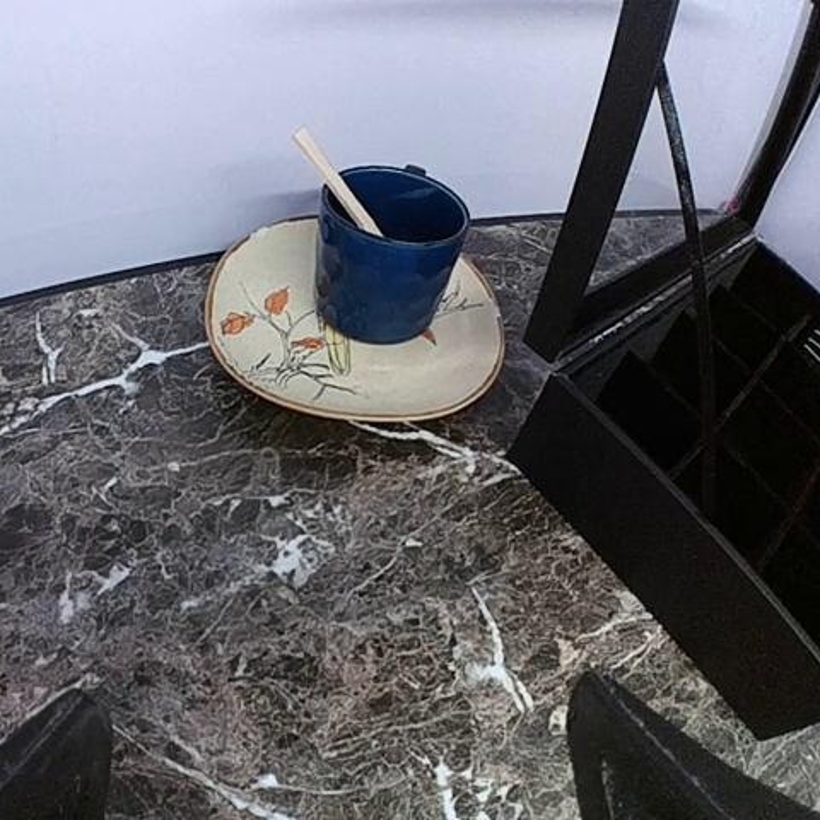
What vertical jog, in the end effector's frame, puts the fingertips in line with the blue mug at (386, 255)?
Up: 3.6 cm.
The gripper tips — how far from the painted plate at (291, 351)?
Around 29.2 cm.
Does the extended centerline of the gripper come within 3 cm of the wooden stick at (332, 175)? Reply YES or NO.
NO.
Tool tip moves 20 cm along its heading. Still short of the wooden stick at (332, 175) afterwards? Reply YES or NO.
YES.
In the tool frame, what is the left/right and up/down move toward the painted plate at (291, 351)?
Left: 2.5 cm / down: 2.9 cm.
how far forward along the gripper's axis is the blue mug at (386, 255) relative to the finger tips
Around 25.7 cm.
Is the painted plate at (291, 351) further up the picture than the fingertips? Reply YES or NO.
YES.
